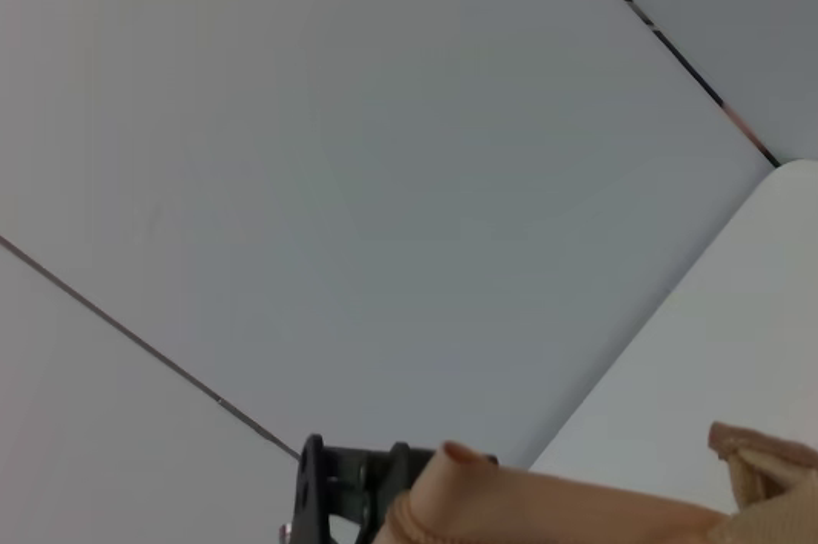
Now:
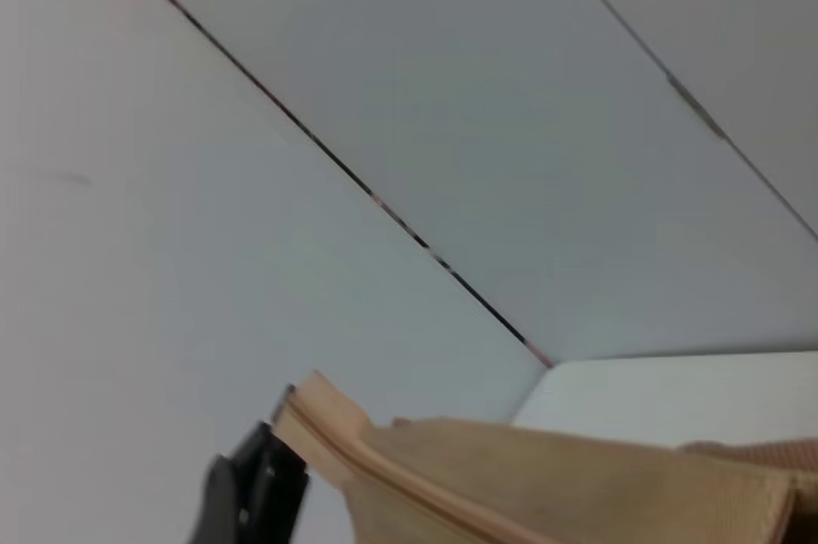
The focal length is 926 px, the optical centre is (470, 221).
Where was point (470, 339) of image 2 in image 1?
[684, 129]
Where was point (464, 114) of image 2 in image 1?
out of view
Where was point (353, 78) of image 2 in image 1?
out of view
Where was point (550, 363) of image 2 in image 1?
[773, 159]
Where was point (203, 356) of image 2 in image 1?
[370, 143]
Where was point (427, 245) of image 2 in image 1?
[640, 9]
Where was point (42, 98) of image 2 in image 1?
out of view
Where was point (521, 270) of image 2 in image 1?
[774, 50]
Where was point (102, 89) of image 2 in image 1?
out of view
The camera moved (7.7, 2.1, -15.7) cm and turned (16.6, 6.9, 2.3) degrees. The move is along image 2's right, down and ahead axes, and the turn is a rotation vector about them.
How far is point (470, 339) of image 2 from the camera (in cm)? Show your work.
Same point in image 1: (684, 129)
Lens distortion: small
With the camera's turn undone = (684, 129) rotated by (-16.6, -6.9, -2.3) degrees = (572, 393)
Parallax in x = 572 - 470 = 102 px
Pixels from centre = 572 - 470 = 102 px
Depth = (focal length * move right - pixels from centre * move ahead) / parallax = (926 * 7.7 - 102 * (-15.7)) / 102 = (7130.2 - (-1601.4)) / 102 = 8731.6 / 102 = 85.6 cm
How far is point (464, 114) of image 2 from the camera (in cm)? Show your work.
Same point in image 1: out of view, so can't triangulate
Depth by eye: about 66.2 cm
